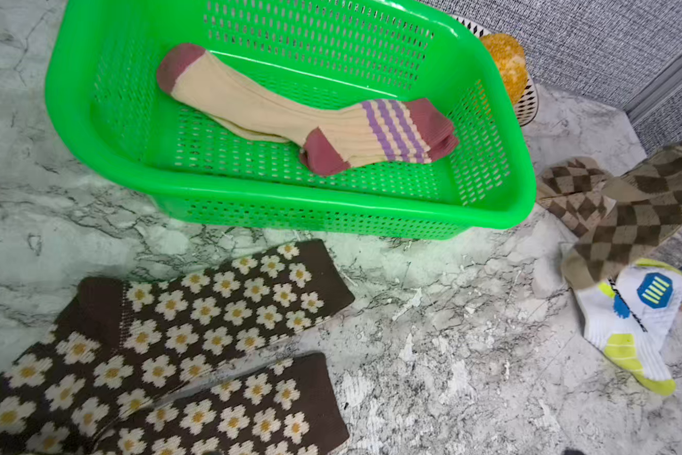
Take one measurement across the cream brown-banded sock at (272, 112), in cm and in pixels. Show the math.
True size ≈ 29.5 cm
Endpoints: (159, 86), (447, 154)
Size in pixels = √((447 − 159)² + (154 − 86)²) = 296 px
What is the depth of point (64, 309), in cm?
23.2
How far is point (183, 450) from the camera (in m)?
0.227
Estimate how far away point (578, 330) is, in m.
0.424
